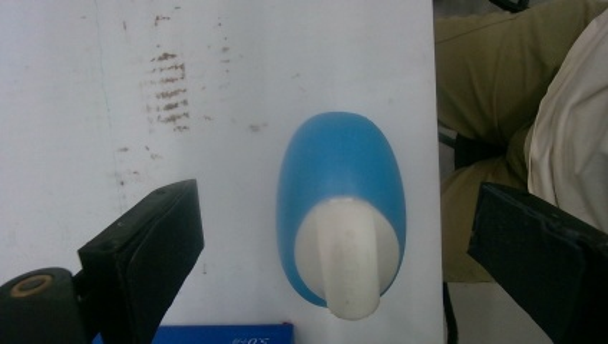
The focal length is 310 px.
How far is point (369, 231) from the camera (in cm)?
9.0
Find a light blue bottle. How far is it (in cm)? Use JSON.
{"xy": [340, 198], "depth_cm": 10.2}
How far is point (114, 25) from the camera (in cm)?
28.2
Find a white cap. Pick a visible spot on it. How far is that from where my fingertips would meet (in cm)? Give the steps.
Where the fingertips would meet: pixel (331, 192), depth: about 11.4 cm
White cap: pixel (347, 244), depth: about 8.9 cm
Forward = object depth - fingertip depth = 8.9 - 11.4 = -2.5 cm
Right of the fingertips: about 0.3 cm
Down from the fingertips: about 1.3 cm
Distance = sqrt(forward^2 + right^2 + down^2) = sqrt((-2.5)^2 + 0.3^2 + 1.3^2) = 2.8 cm
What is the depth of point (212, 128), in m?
0.285
